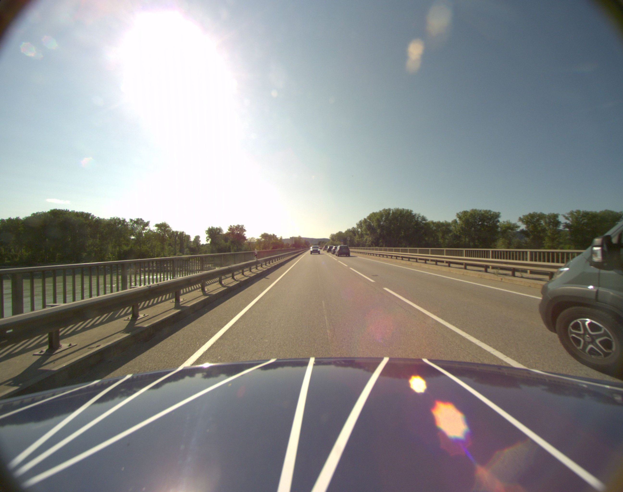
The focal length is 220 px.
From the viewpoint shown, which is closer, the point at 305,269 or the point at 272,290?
the point at 272,290

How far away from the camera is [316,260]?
81.3ft

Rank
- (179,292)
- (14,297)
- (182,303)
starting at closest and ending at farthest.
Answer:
1. (14,297)
2. (179,292)
3. (182,303)

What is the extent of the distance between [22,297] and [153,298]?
1772 mm

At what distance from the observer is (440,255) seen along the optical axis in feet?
49.7

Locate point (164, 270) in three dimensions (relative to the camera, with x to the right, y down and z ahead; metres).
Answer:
(-4.62, 0.68, 6.82)

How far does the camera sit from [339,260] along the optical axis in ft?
77.0

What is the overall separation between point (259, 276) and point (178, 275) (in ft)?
15.4

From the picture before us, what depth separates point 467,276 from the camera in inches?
397

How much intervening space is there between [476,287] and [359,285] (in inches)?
167

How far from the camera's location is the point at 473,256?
1206cm

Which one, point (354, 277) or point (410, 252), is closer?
point (354, 277)

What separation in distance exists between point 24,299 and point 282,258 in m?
20.7

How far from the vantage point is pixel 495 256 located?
10649mm

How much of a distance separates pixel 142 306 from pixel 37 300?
5.04 feet

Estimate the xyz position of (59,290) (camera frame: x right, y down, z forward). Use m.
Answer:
(-4.62, 0.76, 3.98)

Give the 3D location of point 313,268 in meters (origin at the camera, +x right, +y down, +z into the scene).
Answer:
(0.07, 1.48, 15.79)

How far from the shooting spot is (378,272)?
1281 centimetres

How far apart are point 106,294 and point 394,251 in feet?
77.2

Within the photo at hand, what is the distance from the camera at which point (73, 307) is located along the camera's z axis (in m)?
4.22

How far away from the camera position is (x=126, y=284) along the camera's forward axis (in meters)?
5.45

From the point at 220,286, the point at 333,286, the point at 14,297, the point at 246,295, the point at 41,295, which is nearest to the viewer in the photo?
the point at 14,297

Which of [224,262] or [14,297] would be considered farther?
[224,262]
